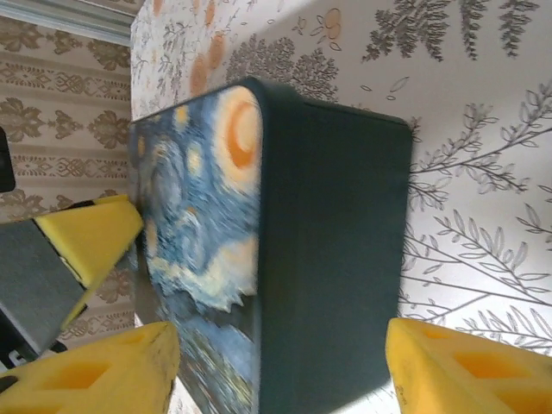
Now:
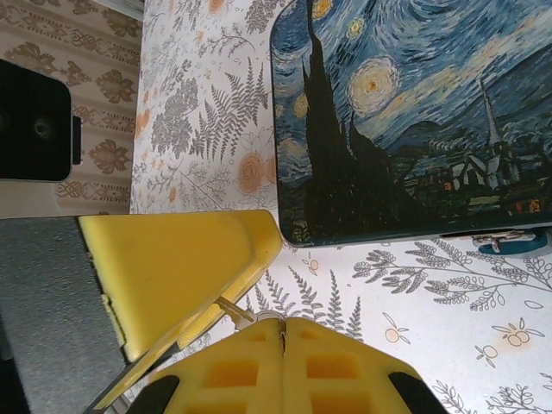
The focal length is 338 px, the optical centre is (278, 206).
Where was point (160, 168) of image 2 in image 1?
hidden
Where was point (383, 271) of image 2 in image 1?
out of view
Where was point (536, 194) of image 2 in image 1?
moved
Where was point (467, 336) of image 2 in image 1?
out of view
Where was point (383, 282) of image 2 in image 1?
out of view
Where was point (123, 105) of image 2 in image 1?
[121, 149]
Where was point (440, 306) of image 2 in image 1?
out of view
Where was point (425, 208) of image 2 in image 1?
out of view
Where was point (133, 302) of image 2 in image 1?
moved
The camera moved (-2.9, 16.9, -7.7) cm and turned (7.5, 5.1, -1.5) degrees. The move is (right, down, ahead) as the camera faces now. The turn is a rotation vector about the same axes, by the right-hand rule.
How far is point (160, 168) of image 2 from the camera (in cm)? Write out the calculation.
Same point in image 1: hidden, so can't triangulate
Depth: about 49.3 cm
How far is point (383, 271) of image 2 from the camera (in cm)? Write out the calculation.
Same point in image 1: out of view, so can't triangulate
Depth: about 20.7 cm
